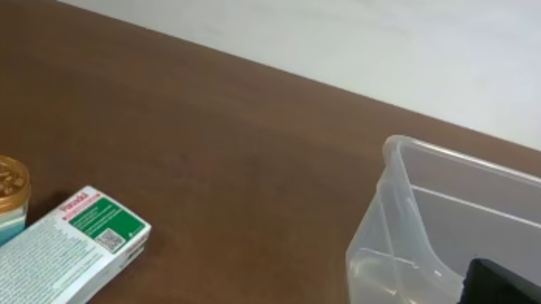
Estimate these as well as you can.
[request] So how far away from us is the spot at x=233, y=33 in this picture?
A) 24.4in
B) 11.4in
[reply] A
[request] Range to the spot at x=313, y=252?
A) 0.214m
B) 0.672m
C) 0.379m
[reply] C
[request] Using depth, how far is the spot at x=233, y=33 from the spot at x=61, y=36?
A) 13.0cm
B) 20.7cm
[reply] B
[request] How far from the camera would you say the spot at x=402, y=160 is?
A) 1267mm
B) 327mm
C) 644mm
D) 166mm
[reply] B
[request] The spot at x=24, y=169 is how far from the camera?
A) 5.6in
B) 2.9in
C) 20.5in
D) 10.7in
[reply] D
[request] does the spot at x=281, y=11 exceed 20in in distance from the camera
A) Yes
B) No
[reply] A
